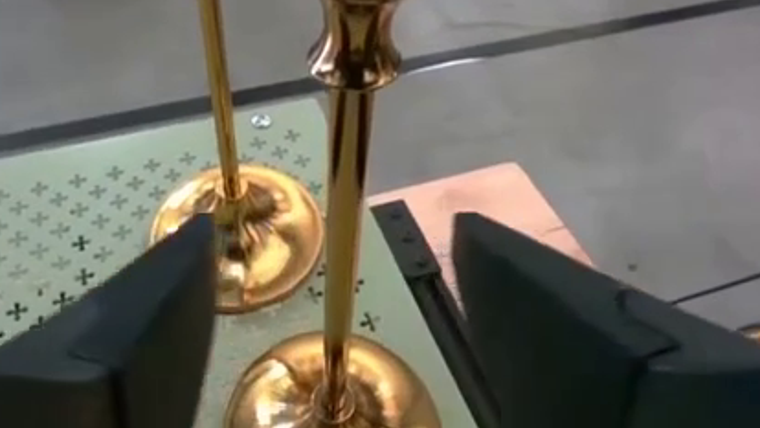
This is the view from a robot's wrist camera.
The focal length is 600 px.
From the jaws, how far left or right is the gold candle stick holder at pixel column 261, row 204? -> 2.2 centimeters left.
How far is the gold candle stick holder at pixel column 261, row 204 in front of your fingers, counting only the gripper's forward direction? -> 11.2 centimeters.
